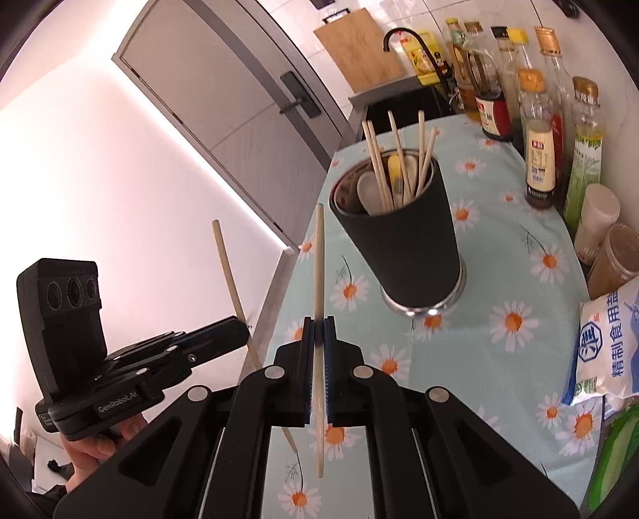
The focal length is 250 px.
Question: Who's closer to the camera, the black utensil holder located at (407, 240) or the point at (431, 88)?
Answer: black utensil holder located at (407, 240)

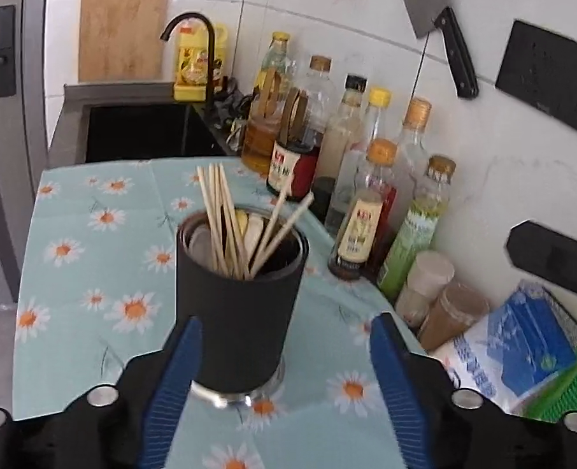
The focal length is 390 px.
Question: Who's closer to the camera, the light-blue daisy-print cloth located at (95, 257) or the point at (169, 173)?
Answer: light-blue daisy-print cloth located at (95, 257)

